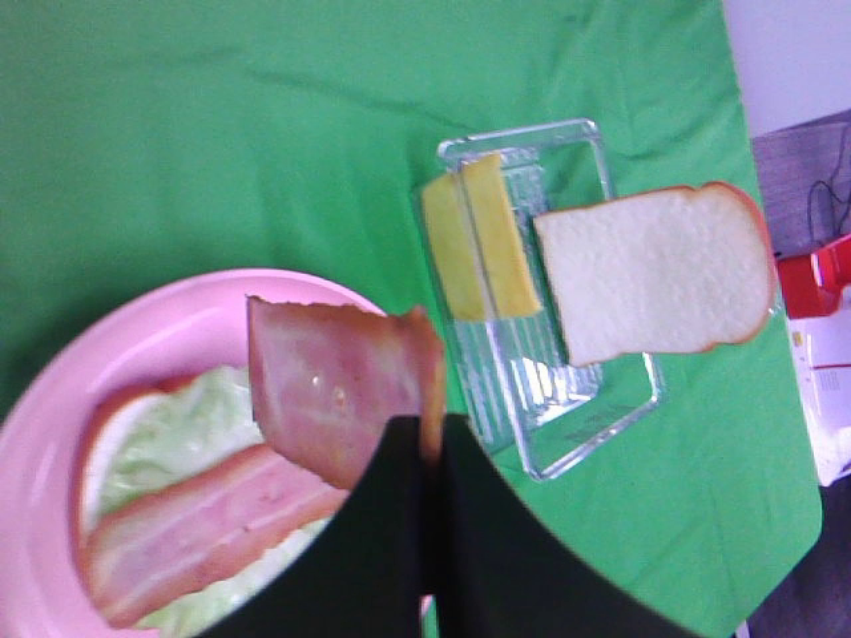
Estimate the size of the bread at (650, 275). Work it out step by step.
Physical span ≈ 13.3 cm
Edges: (553, 296), (771, 251)
Apparent span = √((771 − 553)² + (296 − 251)²) = 223 px
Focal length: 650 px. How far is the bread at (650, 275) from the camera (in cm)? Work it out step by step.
Depth = focal length × physical span ÷ apparent span = 650 × 13.3 ÷ 223 = 38.8 cm
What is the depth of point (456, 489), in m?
0.09
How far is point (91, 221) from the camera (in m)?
0.28
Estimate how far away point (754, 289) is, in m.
0.37
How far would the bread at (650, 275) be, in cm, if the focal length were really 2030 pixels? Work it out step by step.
Depth = focal length × physical span ÷ apparent span = 2030 × 13.3 ÷ 223 = 121.1 cm
